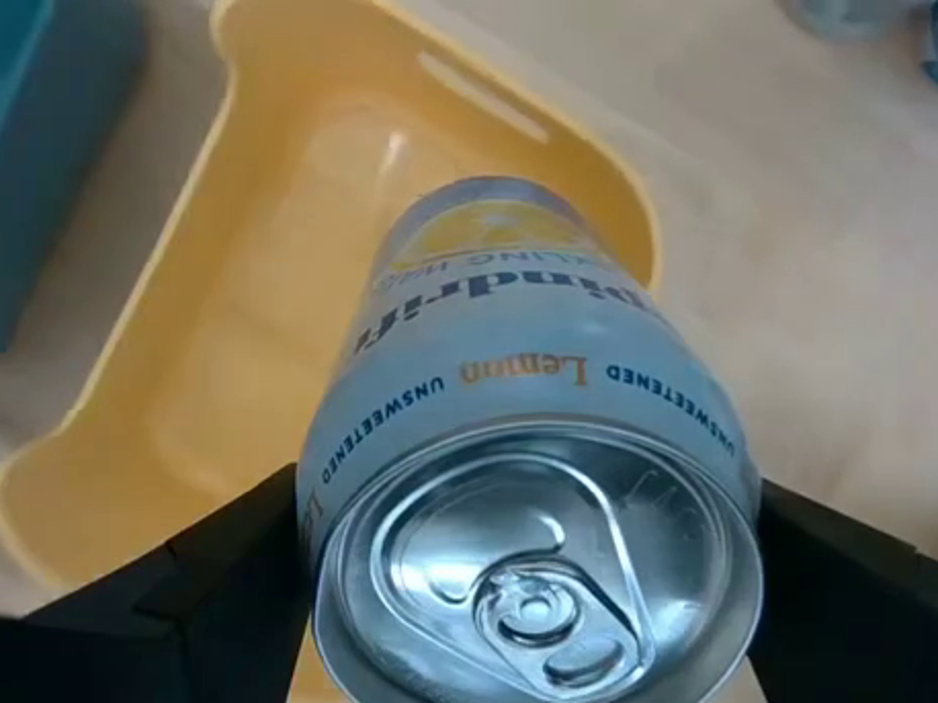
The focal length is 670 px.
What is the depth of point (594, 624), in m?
0.08
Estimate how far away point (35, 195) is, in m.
0.22
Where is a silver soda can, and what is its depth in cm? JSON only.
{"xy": [529, 482], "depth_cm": 7.4}
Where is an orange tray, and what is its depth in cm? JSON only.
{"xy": [365, 115], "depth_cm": 24.7}
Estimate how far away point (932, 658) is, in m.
0.06
